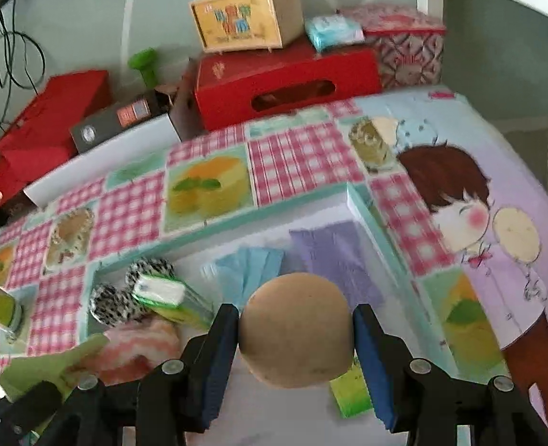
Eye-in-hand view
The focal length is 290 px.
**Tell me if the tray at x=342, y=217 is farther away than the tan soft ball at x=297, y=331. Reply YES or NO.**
YES.

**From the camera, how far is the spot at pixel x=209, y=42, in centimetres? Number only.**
53.8

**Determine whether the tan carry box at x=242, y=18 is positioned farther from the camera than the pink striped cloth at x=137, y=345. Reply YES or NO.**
YES.

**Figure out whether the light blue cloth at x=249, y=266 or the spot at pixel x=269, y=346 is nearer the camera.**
spot at pixel x=269, y=346

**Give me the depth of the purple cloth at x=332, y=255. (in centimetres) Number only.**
24.0

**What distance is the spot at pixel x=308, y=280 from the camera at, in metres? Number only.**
0.114

